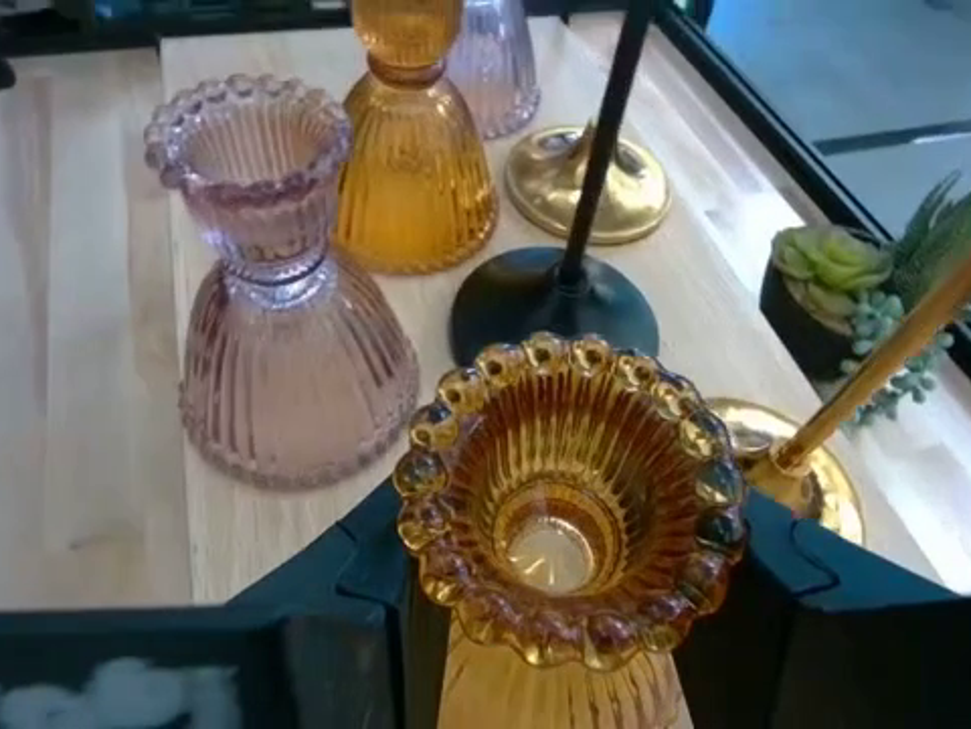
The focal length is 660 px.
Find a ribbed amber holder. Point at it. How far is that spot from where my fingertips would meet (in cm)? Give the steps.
Where the fingertips would meet: at (560, 472), depth ≈ 10.9 cm
Ribbed amber holder: at (569, 478), depth ≈ 9.0 cm
Ahead = object depth - fingertip depth = 9.0 - 10.9 = -1.9 cm
Right of the fingertips ≈ -0.1 cm
Down from the fingertips ≈ -0.2 cm
Distance = sqrt(ahead^2 + right^2 + down^2) = sqrt((-1.9)^2 + (-0.1)^2 + (-0.2)^2) = 1.9 cm
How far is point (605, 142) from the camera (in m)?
0.156
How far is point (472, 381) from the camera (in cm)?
8.0
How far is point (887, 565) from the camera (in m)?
0.065
